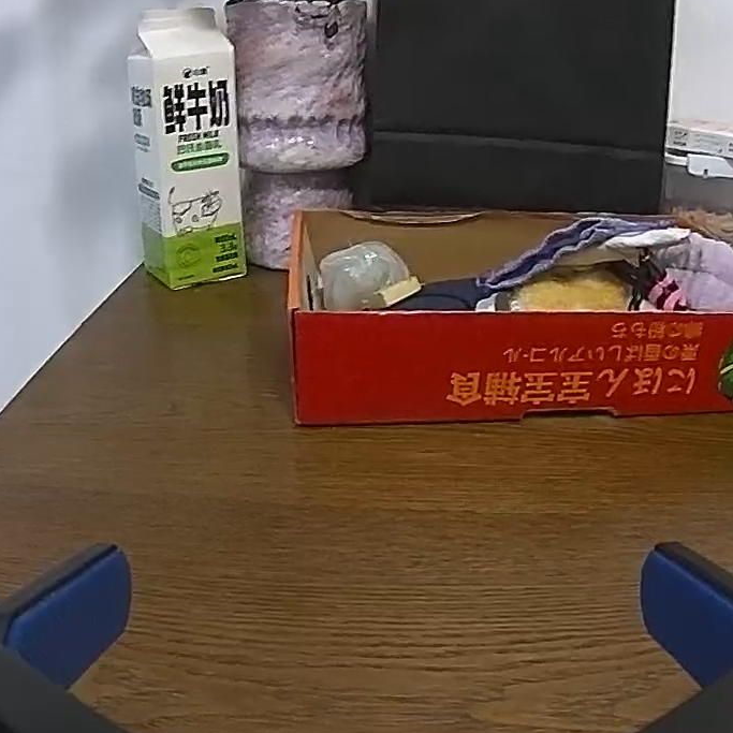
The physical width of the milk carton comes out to 8.4 centimetres.
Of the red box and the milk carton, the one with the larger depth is the milk carton.
